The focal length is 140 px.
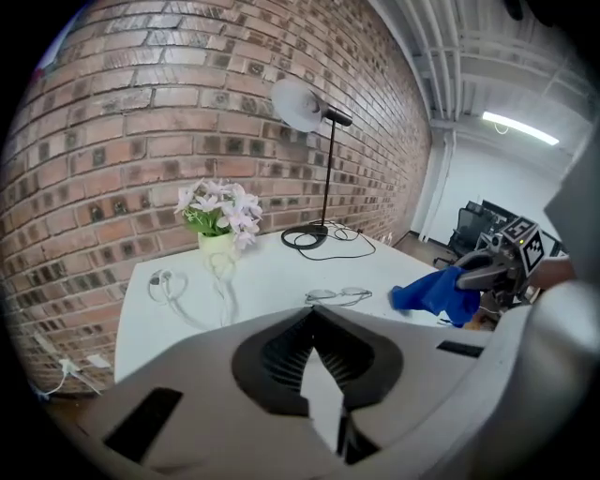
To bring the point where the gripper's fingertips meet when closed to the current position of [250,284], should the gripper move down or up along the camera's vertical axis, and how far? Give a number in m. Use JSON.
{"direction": "down", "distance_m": 0.057}

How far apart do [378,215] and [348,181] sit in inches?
25.41

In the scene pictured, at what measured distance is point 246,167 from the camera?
370mm

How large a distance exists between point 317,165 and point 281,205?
22.4 centimetres

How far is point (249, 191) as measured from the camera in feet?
1.342

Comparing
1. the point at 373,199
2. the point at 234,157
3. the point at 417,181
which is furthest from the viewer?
the point at 417,181

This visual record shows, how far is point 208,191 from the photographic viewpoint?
27.9 cm

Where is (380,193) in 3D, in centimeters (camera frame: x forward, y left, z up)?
(107.4, -56.3, 32.6)

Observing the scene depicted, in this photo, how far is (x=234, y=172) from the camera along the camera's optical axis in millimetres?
355

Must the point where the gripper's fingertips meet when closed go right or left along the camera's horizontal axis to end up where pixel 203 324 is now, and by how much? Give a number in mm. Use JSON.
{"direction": "left", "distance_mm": 184}

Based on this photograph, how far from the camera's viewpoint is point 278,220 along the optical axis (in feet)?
1.735

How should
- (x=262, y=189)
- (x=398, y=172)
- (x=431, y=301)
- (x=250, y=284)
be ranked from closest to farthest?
(x=431, y=301)
(x=250, y=284)
(x=262, y=189)
(x=398, y=172)

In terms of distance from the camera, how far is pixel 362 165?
2.489 ft

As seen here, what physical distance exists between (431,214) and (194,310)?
147.49 inches

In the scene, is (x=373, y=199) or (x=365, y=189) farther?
(x=373, y=199)

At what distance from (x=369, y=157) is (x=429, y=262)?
89.83 inches

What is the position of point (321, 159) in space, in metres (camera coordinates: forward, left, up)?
(0.546, -0.039, 0.305)

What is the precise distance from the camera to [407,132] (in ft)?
3.518

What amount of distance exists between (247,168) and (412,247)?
3072 millimetres

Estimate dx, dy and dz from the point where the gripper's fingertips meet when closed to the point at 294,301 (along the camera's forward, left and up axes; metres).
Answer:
(0.148, 0.041, -0.080)

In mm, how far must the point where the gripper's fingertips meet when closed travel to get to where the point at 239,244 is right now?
262

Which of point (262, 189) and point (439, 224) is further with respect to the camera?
point (439, 224)

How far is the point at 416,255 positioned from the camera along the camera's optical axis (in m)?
2.155

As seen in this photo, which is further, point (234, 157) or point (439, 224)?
point (439, 224)

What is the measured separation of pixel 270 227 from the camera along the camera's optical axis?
20.22 inches

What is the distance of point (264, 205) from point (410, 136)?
5.600 ft

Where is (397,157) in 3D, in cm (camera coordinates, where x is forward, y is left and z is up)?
(109.7, -79.9, 69.8)
